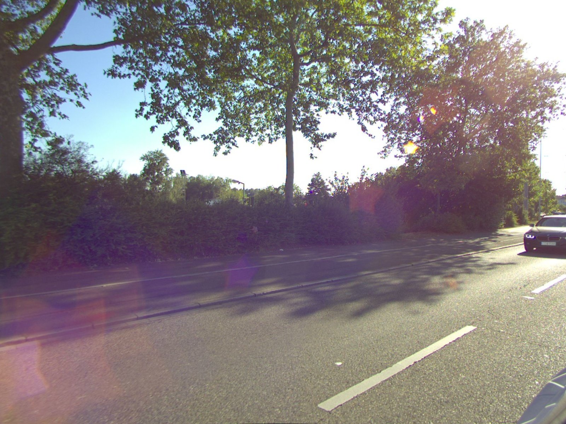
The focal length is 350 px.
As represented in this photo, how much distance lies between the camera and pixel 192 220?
10320mm

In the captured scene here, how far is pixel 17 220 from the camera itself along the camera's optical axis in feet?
24.6

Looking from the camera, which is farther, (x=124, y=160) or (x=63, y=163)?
(x=124, y=160)

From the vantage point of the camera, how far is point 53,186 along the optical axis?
28.0 feet

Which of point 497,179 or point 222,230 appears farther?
point 497,179

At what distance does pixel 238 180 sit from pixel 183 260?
14475 mm

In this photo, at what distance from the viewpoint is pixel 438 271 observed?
8900mm

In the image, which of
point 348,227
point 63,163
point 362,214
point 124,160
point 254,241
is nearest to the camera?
point 63,163

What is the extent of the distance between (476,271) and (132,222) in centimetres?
875

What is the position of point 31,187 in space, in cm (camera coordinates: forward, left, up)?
(833, 602, 57)

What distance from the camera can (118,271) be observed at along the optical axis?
7.80m

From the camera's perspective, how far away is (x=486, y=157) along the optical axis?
2544 cm

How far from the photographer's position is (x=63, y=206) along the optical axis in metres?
8.43

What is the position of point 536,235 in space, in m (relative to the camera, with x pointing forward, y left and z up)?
(13.85, -9.88, -0.89)

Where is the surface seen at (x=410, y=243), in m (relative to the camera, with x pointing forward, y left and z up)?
(15.34, -5.55, -1.34)

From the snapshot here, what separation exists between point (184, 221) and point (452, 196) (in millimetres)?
23711

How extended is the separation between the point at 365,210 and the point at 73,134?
470 inches

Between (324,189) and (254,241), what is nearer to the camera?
(254,241)

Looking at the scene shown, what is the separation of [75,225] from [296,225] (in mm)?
7015

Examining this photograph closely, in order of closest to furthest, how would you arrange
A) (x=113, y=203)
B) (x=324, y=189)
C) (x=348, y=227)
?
(x=113, y=203)
(x=348, y=227)
(x=324, y=189)

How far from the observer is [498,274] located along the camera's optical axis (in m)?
8.48

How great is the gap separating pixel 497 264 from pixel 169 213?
31.4ft

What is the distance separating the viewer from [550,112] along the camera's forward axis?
2357 cm
